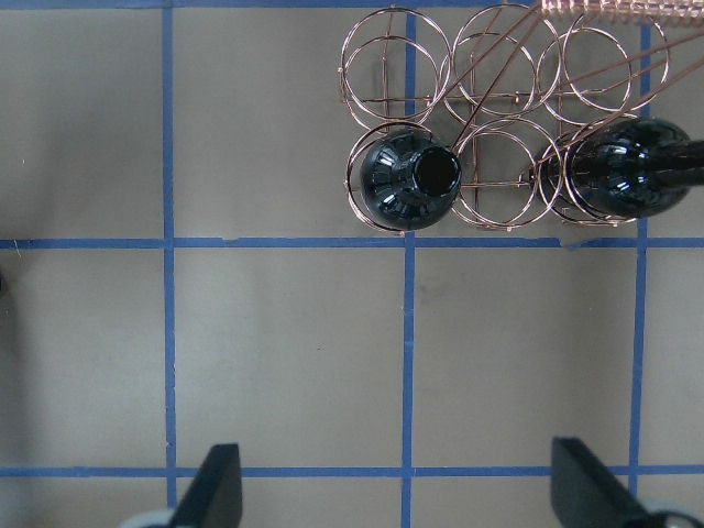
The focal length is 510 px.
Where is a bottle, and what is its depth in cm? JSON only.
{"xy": [409, 173], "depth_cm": 26.9}
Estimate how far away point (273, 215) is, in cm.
51.2
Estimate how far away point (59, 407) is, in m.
0.523
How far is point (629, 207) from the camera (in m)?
0.356
